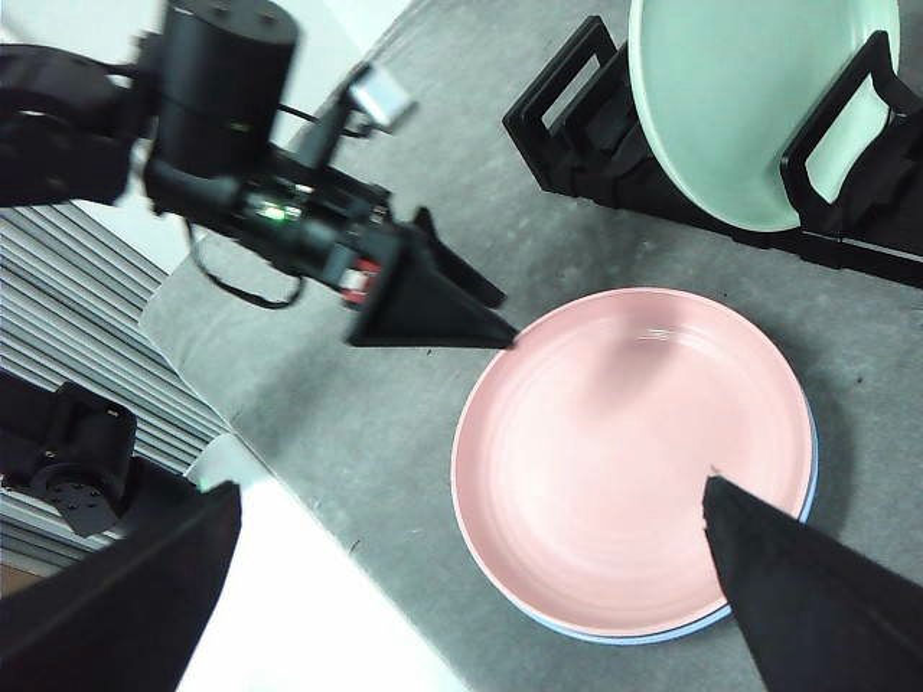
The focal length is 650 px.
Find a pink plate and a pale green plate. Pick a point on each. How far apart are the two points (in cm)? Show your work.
Pink plate: at (636, 392), depth ~ 40.0 cm
Pale green plate: at (729, 72), depth ~ 37.2 cm
Gap in the image plane ~ 19.0 cm
Depth gap = 40.0 - 37.2 = 2.8 cm
Straight-line distance = sqrt(gap in the image plane**2 + depth gap**2) = sqrt(19.0**2 + 2.8**2) = 19.2 cm
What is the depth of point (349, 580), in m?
0.448
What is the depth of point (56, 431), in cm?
44.6
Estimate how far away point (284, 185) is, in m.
0.325
